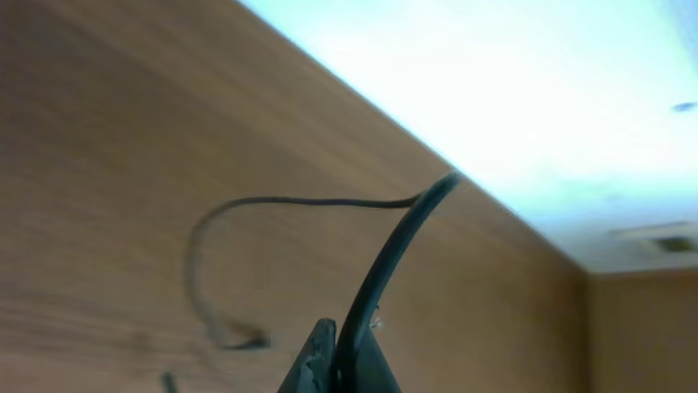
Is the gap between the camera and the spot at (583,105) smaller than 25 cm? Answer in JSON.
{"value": false}

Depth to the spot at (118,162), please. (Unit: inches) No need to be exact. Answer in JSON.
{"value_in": 15}

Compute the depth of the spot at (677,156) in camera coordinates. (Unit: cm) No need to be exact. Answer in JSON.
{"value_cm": 60}

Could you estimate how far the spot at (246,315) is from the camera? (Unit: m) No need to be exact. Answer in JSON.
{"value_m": 0.43}

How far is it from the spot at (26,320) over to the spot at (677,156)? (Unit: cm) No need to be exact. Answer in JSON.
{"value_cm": 82}

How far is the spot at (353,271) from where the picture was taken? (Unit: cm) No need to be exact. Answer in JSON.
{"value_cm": 53}

